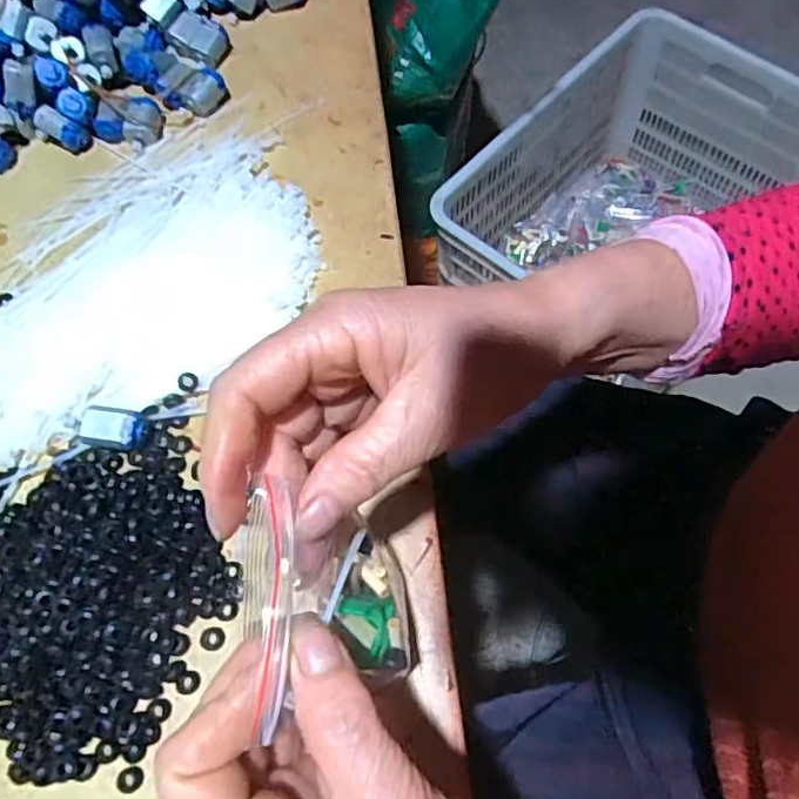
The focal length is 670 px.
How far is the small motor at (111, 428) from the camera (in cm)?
32.4
